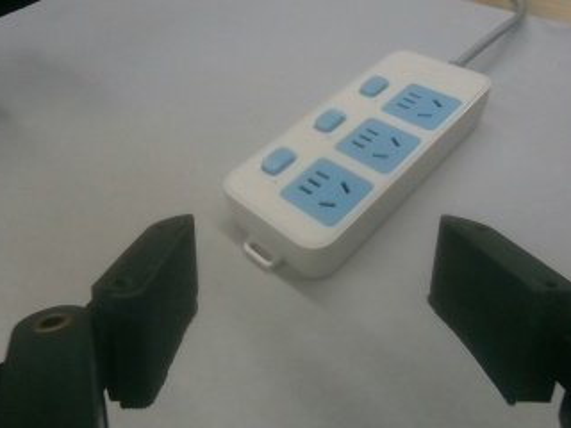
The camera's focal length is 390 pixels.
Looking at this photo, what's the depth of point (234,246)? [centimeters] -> About 21.3 centimeters.
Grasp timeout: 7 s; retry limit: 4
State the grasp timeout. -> 7 s
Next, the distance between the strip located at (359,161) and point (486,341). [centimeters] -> About 13.3 centimeters.
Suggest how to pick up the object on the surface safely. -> Grip its long sides, not the cord
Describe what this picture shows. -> A white power strip with blue sockets and switches lies on a pale surface between two dark gripper fingers.
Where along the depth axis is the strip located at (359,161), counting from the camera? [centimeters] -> About 20.1 centimeters.
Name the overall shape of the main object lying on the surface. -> A long rectangle with rounded corners
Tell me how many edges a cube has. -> A cube has 12 edges.
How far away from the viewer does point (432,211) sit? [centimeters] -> About 21.5 centimeters.
